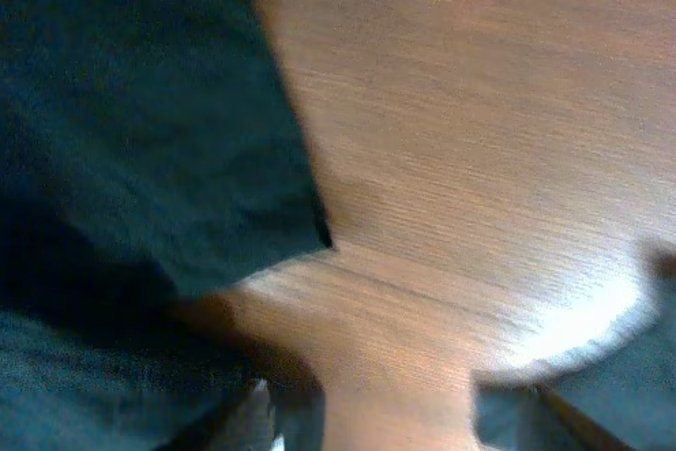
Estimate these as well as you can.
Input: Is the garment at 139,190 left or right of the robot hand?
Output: left
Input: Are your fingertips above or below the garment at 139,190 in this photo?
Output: below
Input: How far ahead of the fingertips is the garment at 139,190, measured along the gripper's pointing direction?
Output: 158 mm
